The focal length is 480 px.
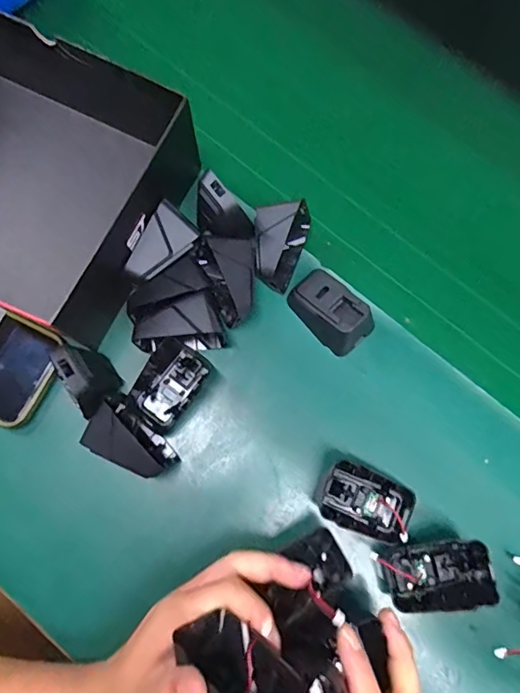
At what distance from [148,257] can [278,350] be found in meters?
0.124

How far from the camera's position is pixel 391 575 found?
0.355 meters

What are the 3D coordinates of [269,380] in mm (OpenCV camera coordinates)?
(7, 27, 387)

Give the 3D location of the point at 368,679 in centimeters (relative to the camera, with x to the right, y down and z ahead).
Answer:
(6.0, 18.4, 26.8)

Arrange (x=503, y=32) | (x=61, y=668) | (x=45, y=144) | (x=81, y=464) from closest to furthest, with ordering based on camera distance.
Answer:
1. (x=61, y=668)
2. (x=81, y=464)
3. (x=45, y=144)
4. (x=503, y=32)

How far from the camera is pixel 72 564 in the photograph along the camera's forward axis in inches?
13.87

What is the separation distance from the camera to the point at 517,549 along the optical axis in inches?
14.23

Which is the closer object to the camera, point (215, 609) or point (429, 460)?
point (215, 609)

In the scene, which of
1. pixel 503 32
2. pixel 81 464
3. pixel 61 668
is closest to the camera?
pixel 61 668

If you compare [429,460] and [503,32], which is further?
[503,32]

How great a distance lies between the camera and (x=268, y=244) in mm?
374

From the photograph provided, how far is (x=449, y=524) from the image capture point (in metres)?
0.369

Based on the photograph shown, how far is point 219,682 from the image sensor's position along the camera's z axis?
25.8 centimetres

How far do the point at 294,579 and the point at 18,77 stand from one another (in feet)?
1.453

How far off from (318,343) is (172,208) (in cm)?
15.5

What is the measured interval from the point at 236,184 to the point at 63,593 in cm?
53.0

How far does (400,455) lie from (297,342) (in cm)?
12.1

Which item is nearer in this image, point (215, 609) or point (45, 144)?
point (215, 609)

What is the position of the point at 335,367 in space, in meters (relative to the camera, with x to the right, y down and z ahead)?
(0.060, 0.017, 0.390)

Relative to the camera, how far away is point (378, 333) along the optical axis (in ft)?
1.279

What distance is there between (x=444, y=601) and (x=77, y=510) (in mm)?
272

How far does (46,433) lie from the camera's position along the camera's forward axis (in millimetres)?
374

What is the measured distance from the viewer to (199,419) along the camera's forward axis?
0.380m
